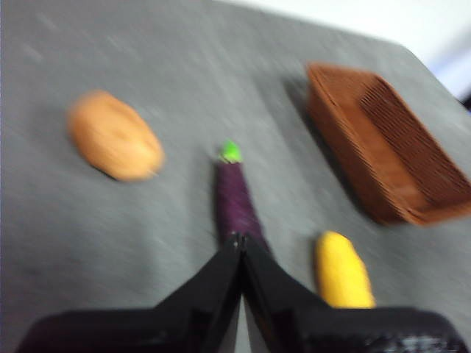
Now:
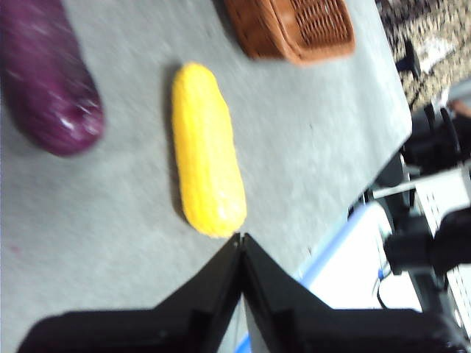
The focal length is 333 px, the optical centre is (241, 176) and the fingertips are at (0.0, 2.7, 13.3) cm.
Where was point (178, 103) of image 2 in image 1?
[320, 259]
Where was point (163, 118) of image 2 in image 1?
[311, 272]
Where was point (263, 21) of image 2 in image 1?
[382, 197]
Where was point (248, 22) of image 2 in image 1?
[373, 199]
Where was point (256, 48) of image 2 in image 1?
[383, 217]
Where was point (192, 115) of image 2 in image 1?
[331, 268]
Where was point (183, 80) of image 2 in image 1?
[325, 244]
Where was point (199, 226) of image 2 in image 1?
out of view
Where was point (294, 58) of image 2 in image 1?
[416, 221]
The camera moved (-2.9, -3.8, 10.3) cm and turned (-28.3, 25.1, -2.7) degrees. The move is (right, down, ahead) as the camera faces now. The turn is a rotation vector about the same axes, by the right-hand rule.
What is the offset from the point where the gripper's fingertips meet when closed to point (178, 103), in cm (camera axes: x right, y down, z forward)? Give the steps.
In image 1: (320, 259)
Lens distortion: small, but there's too little parallax to triangulate reliably
Depth by eye ≈ 24.7 cm
Right of the camera = (x - centre x) × depth / focal length = (178 - 241) × 24.7 / 333 = -4.7 cm
Down from the camera = (y - centre y) × depth / focal length = (103 - 176) × 24.7 / 333 = -5.4 cm
From the fingertips = (right, down, depth) - fingertips = (-4.7, -5.4, 24.7) - (0.0, 2.7, 13.3) = (-4.7, -8.1, 11.4) cm
If I closed now, would that point be between the fingertips? no
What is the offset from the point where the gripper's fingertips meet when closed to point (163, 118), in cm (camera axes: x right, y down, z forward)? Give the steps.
In image 1: (311, 272)
Lens distortion: small, but there's too little parallax to triangulate reliably
Depth by eye ≈ 25.7 cm
Right of the camera = (x - centre x) × depth / focal length = (163 - 241) × 25.7 / 333 = -6.0 cm
Down from the camera = (y - centre y) × depth / focal length = (118 - 176) × 25.7 / 333 = -4.5 cm
From the fingertips = (right, down, depth) - fingertips = (-6.0, -4.5, 25.7) - (0.0, 2.7, 13.3) = (-6.0, -7.2, 12.4) cm
If I closed now, would that point be between the fingertips? no
